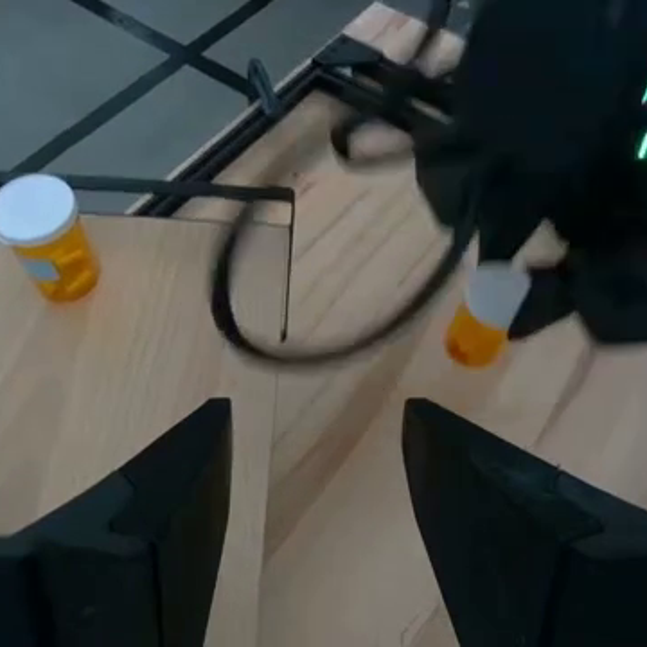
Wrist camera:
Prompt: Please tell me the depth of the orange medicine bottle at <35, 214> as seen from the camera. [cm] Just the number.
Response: 30.2

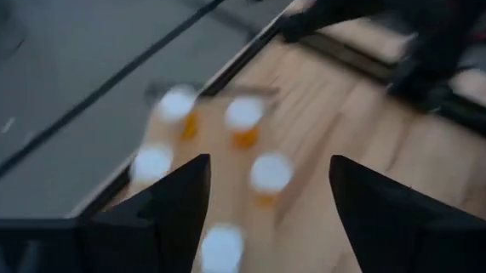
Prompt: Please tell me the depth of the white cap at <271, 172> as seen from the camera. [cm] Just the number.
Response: 31.1

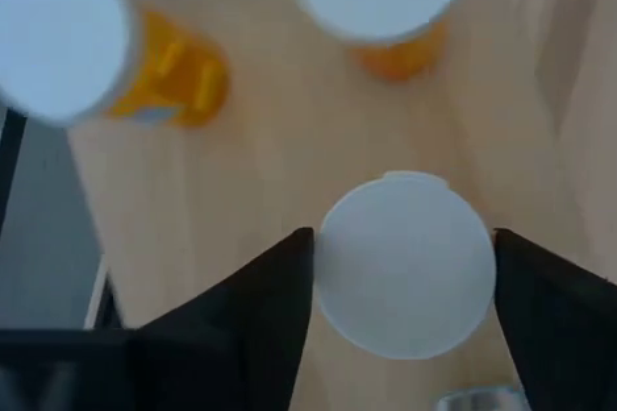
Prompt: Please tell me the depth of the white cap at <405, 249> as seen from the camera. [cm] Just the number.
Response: 9.7

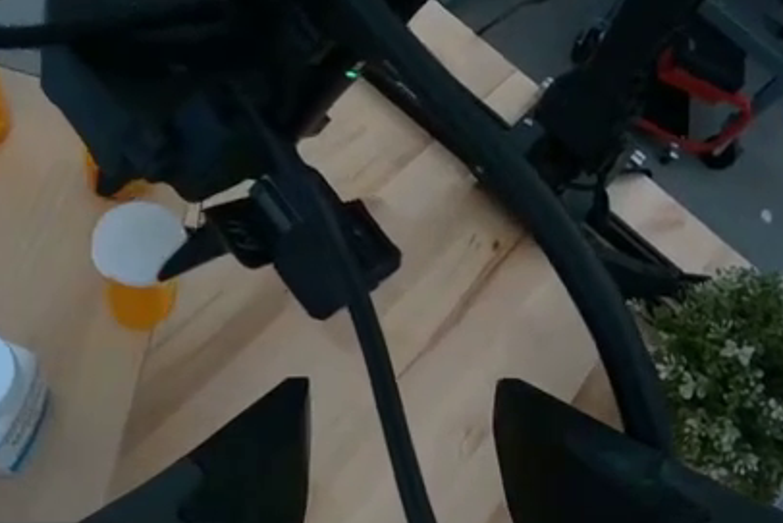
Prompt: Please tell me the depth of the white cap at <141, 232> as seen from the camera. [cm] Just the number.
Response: 29.3

